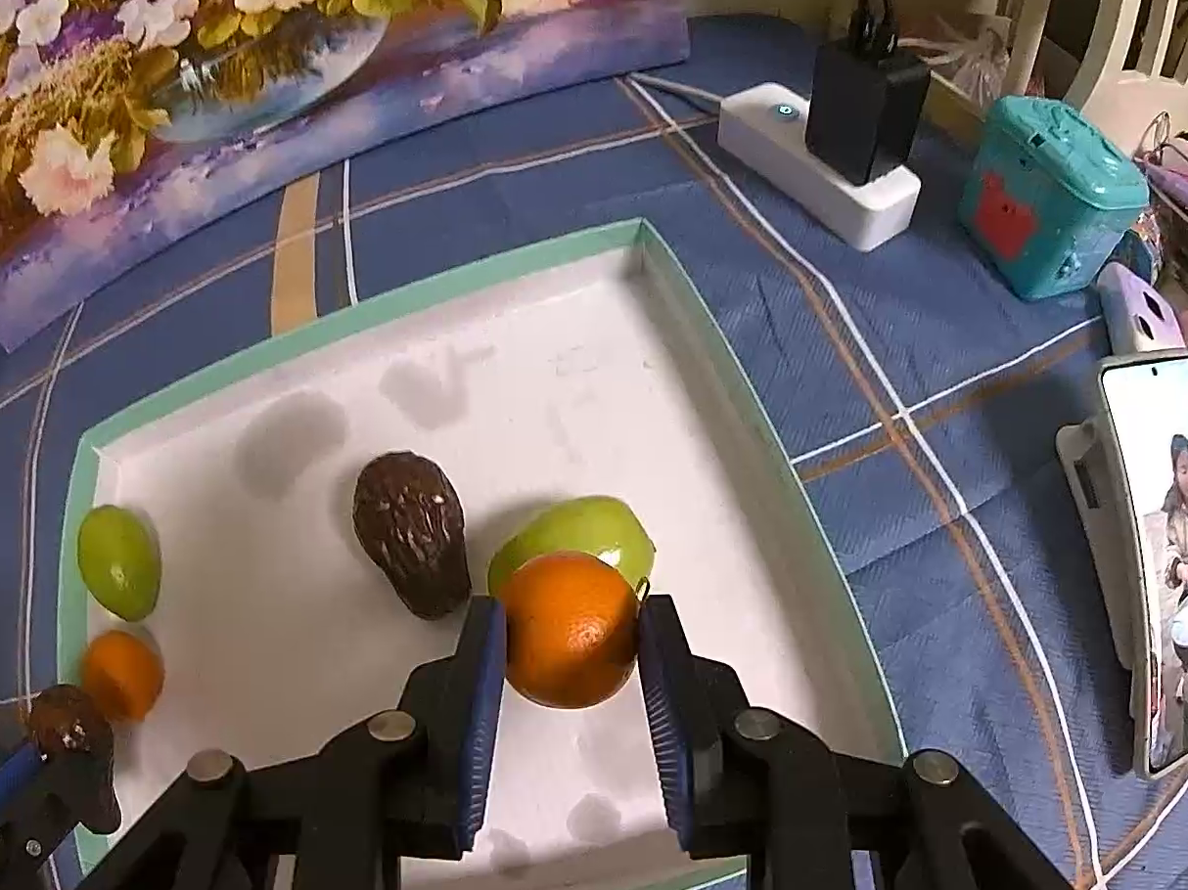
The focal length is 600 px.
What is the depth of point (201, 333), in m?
0.283
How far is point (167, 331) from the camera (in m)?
0.293
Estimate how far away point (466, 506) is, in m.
0.218
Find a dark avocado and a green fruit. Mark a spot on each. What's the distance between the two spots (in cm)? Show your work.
Dark avocado: at (412, 533), depth ≈ 18.6 cm
Green fruit: at (578, 531), depth ≈ 17.0 cm
Difference across the image ≈ 5.3 cm
Depth difference = 18.6 − 17.0 = 1.6 cm
Straight-line distance = √(difference across the image² + depth difference²) = √(5.3² + 1.6²) = 5.5 cm
